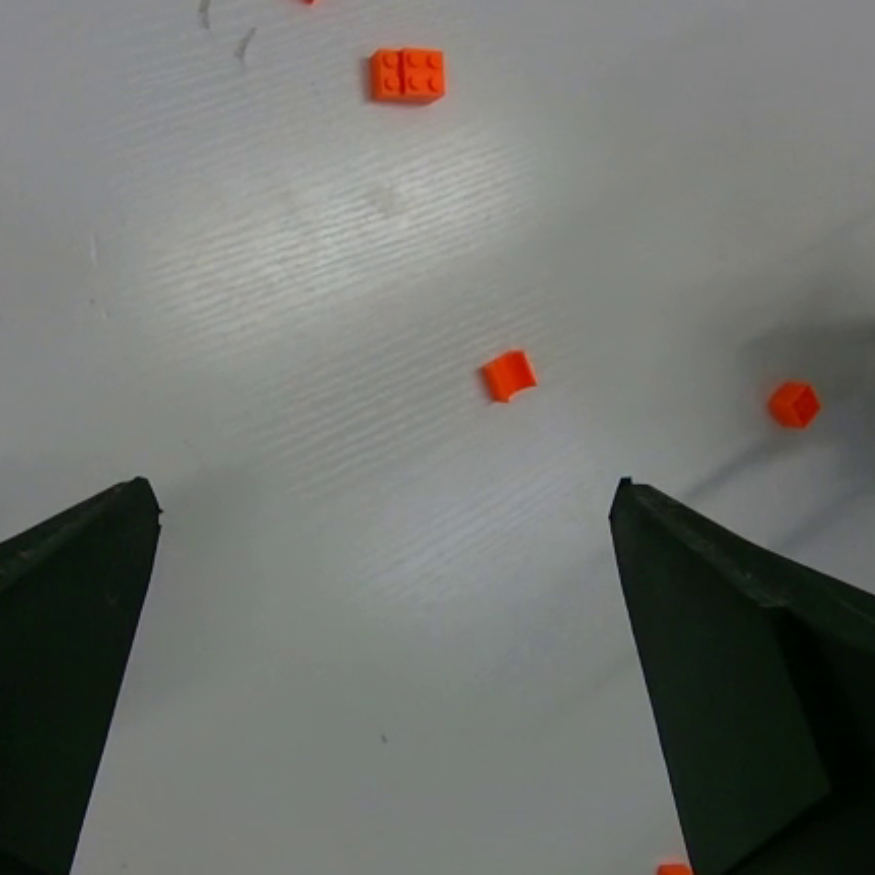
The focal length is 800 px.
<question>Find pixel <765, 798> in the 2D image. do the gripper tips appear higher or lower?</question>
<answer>higher</answer>
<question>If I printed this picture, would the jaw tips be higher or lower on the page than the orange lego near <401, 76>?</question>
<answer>lower</answer>
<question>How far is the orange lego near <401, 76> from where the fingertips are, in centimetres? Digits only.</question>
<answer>19.3</answer>
